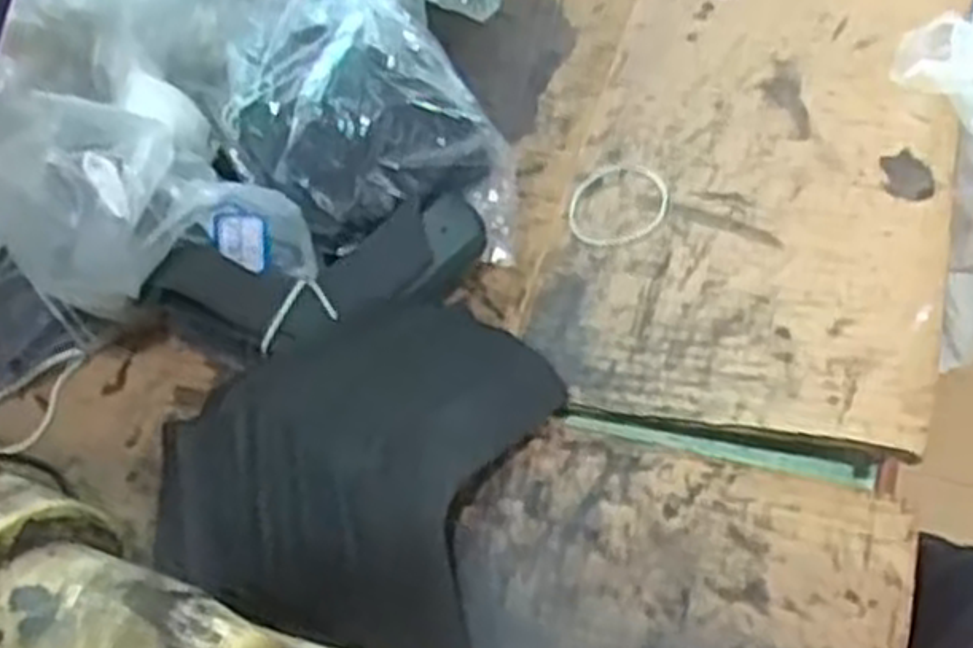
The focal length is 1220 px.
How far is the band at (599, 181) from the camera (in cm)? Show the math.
Endpoints: (566, 206), (670, 206)
Actual span ~ 5.4 cm
Apparent span = 670 - 566 = 104 px
Distance = focal length * actual span / apparent span = 1220 * 5.4 / 104 = 63.3 cm
